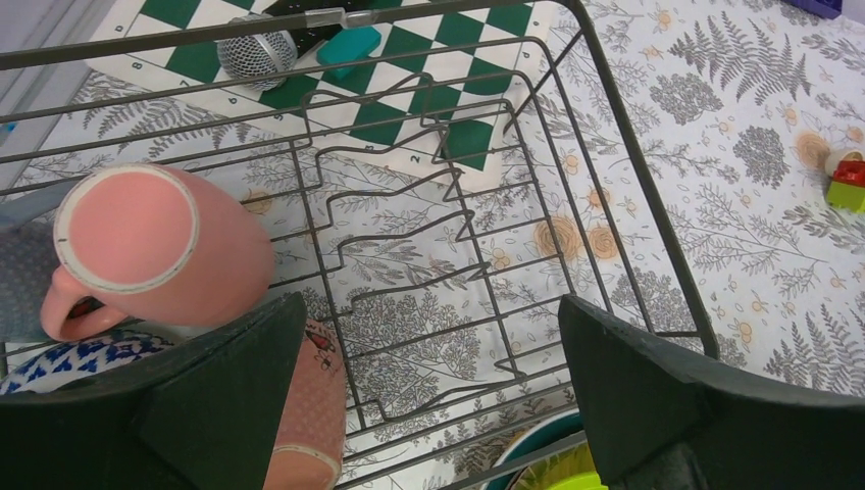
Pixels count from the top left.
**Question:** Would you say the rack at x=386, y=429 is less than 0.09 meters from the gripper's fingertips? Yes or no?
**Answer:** No

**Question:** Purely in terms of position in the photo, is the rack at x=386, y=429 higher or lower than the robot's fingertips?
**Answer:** Lower

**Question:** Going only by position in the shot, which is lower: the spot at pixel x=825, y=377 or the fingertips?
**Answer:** The spot at pixel x=825, y=377

